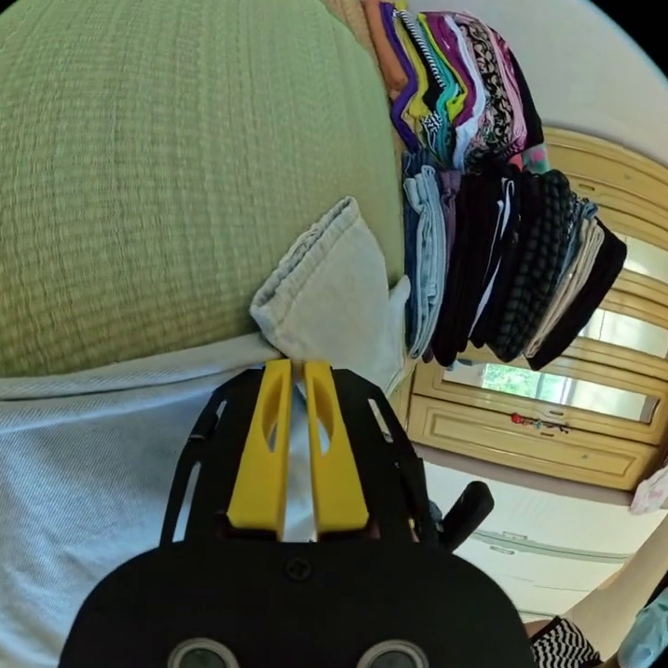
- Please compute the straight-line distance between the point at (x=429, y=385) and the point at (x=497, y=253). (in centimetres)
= 116.7
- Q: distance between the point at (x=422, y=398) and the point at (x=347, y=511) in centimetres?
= 165.4
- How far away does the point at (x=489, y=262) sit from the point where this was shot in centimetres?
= 50.8
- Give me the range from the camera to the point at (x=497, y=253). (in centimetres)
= 49.0
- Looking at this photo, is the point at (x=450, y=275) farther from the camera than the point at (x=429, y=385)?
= No.
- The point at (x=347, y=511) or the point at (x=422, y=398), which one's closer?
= point at (x=347, y=511)
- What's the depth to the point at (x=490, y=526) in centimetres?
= 129.7
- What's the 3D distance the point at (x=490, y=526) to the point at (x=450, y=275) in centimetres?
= 178.9
